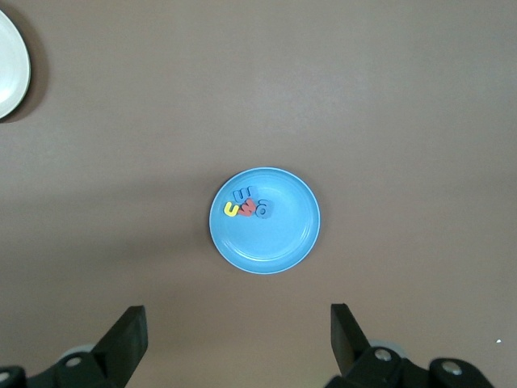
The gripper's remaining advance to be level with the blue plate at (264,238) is 41.5 cm.
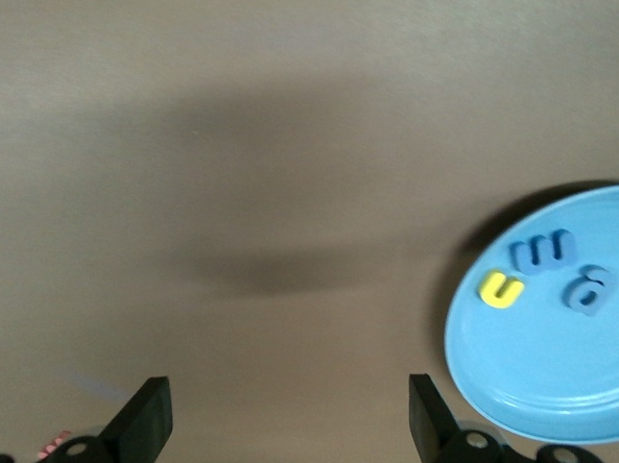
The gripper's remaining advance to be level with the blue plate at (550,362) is 12.5 cm.
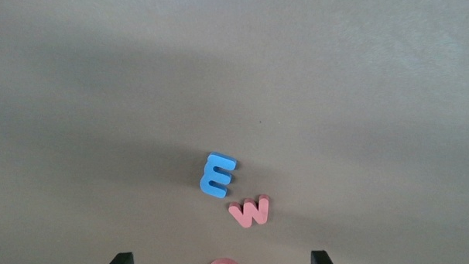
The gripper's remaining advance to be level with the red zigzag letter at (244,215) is 9.9 cm.
